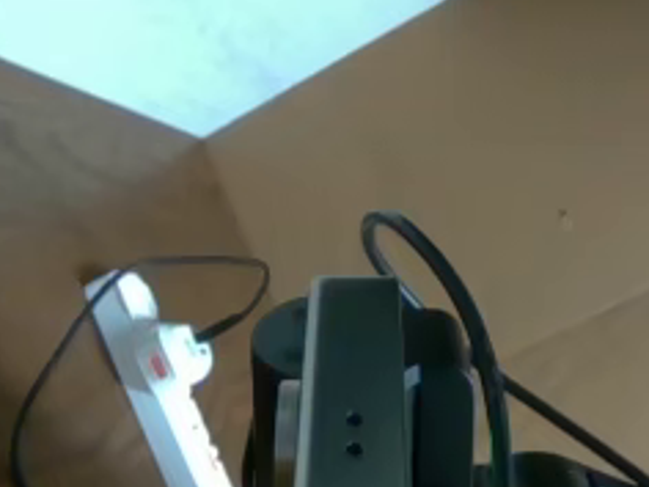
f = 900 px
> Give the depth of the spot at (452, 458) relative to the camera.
It's about 26.7 centimetres away.
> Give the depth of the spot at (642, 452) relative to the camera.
It's about 94.7 centimetres away.
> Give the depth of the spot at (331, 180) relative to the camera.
It's about 106.8 centimetres away.
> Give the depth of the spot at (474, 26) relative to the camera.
It's about 102.0 centimetres away.
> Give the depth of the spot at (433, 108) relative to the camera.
It's about 103.1 centimetres away.
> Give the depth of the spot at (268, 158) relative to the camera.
It's about 109.5 centimetres away.
